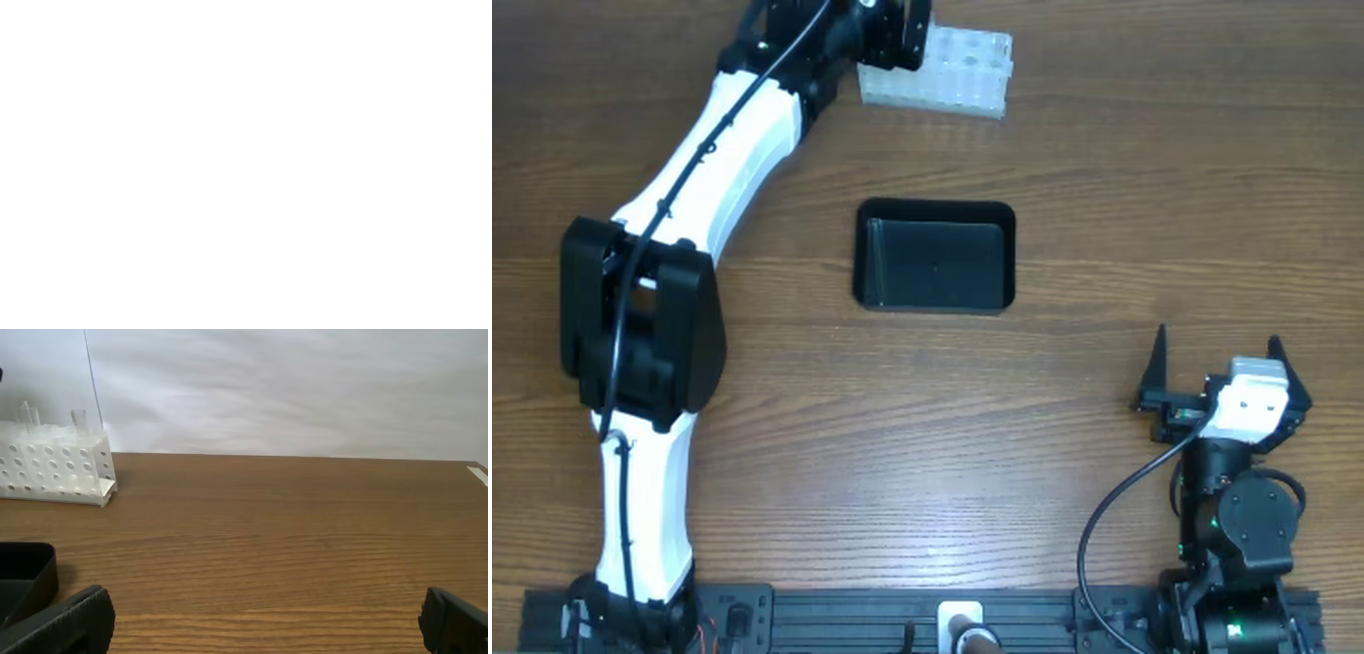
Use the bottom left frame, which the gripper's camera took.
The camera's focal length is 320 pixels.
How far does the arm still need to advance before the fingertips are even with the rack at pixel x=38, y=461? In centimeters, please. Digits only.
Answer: 28.8
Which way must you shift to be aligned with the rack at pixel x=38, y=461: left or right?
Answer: left
